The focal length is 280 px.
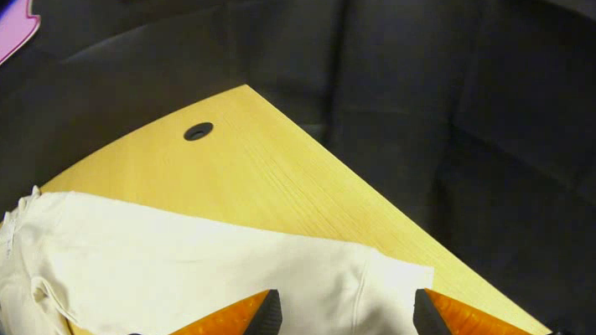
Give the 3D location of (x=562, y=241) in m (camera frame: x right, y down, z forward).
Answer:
(0.506, 0.162, 0.316)

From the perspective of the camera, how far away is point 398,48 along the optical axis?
1.472 ft

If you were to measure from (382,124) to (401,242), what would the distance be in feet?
1.269

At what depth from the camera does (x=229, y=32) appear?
0.472 metres

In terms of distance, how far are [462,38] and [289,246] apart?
1.572 feet

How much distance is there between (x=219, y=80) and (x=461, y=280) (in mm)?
580

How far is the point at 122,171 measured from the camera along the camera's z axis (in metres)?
0.371

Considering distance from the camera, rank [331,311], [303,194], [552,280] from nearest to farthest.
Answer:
1. [331,311]
2. [303,194]
3. [552,280]

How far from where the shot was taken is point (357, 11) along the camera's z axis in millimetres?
450

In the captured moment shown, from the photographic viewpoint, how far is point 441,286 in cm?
18.6

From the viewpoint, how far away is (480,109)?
0.403m

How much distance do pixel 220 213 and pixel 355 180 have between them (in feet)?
0.514

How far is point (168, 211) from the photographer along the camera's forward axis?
294mm

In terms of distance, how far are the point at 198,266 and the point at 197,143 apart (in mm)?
240

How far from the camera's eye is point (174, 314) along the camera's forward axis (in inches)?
7.47

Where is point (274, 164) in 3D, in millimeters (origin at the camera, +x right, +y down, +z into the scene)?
(-30, -4, 345)

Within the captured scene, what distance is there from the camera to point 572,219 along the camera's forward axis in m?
0.292

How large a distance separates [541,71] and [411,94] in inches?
10.45

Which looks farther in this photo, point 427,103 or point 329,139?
point 329,139

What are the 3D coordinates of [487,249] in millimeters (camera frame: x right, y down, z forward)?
(428, 213, 481)

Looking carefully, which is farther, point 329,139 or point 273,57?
point 329,139

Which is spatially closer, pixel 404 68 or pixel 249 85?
pixel 404 68

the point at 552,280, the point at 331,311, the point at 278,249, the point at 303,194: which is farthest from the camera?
the point at 552,280
